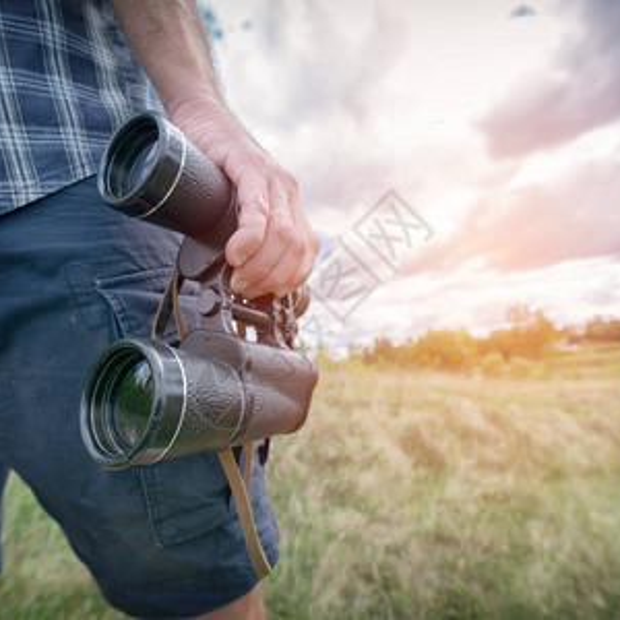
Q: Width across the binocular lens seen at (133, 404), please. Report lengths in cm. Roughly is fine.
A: 5
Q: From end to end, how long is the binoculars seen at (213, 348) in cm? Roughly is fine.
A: 18
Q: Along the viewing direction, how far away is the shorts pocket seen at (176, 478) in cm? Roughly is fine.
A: 28
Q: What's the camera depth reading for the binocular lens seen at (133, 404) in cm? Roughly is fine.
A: 25
